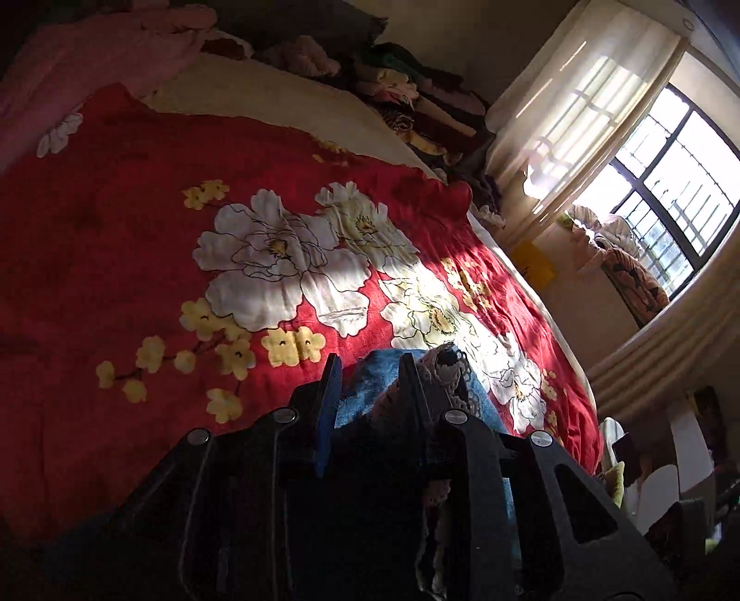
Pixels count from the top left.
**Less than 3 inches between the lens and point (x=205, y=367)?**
No

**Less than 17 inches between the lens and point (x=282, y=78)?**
No

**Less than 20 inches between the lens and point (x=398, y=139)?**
No

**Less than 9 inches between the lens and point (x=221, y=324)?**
Yes

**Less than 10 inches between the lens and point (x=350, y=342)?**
Yes

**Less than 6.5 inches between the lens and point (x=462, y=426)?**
Yes

